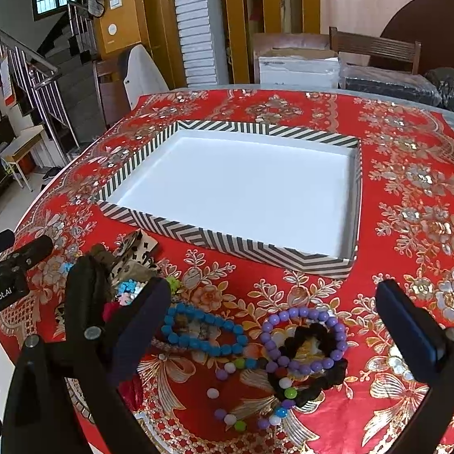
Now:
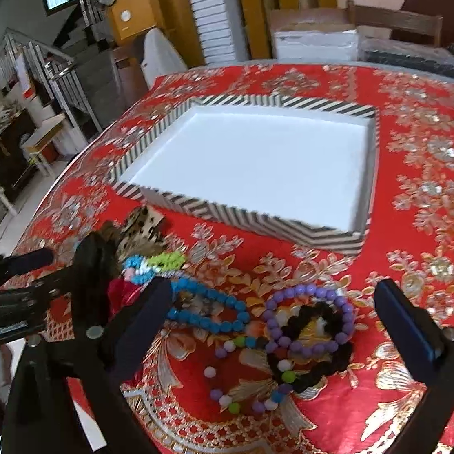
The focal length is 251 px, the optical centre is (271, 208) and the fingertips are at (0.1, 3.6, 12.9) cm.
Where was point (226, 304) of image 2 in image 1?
[223, 328]
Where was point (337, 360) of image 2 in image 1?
[333, 375]
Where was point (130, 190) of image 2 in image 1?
[119, 213]
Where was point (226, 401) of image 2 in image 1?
[231, 420]
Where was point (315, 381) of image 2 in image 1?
[314, 395]
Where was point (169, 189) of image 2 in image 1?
[162, 215]
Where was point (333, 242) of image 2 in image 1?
[324, 268]
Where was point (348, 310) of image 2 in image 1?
[340, 329]
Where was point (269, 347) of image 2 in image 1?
[269, 367]
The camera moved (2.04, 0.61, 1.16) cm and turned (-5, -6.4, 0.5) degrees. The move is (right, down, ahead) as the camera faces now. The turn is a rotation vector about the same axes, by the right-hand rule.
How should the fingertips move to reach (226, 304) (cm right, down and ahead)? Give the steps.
In image 1: (223, 328)
Lens distortion: noticeable, but triangulation still works here
With the camera's turn undone = (223, 328) rotated by (5, 6.4, -0.5) degrees = (254, 301)
Shift in x = 254 − 226 = 28 px
Pixels from centre = 254 − 271 = -17 px
Depth = (focal length × move right − pixels from centre × move ahead) ÷ shift = (251 × 2.04 − (-17) × 1.16) ÷ 28 = (512.04 − (-19.72)) ÷ 28 = 531.76 ÷ 28 = 19.0 cm
Right of the camera ≈ -3.6 cm
Down from the camera ≈ 7.8 cm
From the fingertips = (right, down, depth) − fingertips = (-3.6, 7.8, 19.0) − (0.1, 3.6, 12.9) = (-3.7, 4.2, 6.1) cm
If I closed now, would that point be between the fingertips? no
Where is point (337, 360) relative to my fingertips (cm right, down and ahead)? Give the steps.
In image 1: (333, 375)
Lens distortion: too large to triangulate
Estimated depth ≈ 14.9 cm
Right of the camera ≈ 4.7 cm
Down from the camera ≈ 10.7 cm
From the fingertips = (right, down, depth) − fingertips = (4.7, 10.7, 14.9) − (0.1, 3.6, 12.9) = (4.6, 7.1, 2.0) cm
If I closed now, would that point be between the fingertips? no
